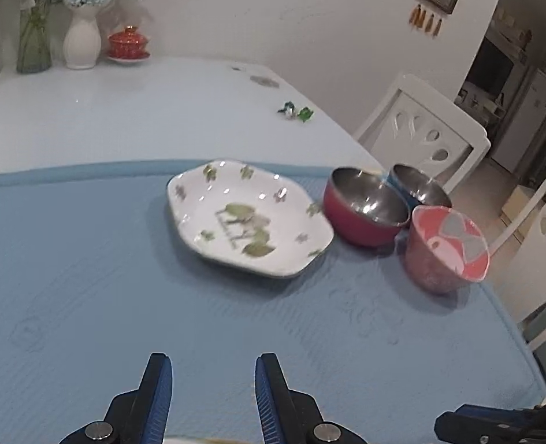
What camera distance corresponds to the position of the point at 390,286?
42.9 cm

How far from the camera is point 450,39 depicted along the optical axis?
1303 mm

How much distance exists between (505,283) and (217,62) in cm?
114.0

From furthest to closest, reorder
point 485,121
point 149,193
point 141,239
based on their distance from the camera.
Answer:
point 485,121 > point 149,193 > point 141,239

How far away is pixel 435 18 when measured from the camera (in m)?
1.199

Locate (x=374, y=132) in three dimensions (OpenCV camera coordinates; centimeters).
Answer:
(32.1, -28.1, 105.6)

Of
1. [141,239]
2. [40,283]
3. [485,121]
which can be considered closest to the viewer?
[40,283]

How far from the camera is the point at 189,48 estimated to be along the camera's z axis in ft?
3.035

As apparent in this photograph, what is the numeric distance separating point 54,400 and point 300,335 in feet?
0.746

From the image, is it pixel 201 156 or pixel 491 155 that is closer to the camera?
pixel 201 156

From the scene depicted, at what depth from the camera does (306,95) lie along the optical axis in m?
1.213

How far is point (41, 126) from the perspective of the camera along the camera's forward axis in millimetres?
481

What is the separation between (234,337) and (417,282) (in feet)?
0.914

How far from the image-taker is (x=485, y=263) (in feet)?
1.457

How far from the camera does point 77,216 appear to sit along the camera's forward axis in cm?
34.4

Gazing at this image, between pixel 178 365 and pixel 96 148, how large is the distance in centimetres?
35.3

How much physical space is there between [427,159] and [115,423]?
3.257ft

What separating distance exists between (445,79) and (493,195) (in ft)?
8.323

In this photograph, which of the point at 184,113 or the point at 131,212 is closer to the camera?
the point at 131,212

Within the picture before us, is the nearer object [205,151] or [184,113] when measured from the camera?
[205,151]

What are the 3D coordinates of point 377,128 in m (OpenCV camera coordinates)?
(0.330, -0.294, 1.052)

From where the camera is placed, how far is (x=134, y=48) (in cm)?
75.9

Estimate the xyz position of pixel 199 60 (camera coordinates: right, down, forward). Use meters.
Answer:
(-0.190, -0.469, 0.934)
